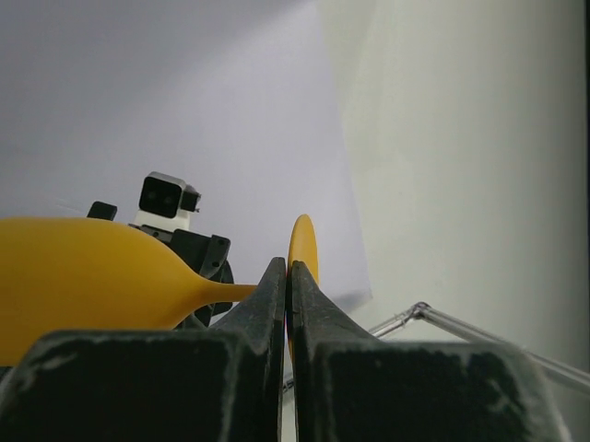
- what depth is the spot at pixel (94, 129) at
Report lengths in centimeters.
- 70.0 cm
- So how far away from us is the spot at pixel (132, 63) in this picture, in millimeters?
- 718 mm
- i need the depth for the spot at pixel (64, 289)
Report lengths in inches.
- 6.3 in
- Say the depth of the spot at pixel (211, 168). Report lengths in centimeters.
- 80.5 cm
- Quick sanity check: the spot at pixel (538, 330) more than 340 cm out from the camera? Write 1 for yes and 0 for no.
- 0
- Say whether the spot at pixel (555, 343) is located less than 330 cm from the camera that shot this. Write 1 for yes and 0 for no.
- 1
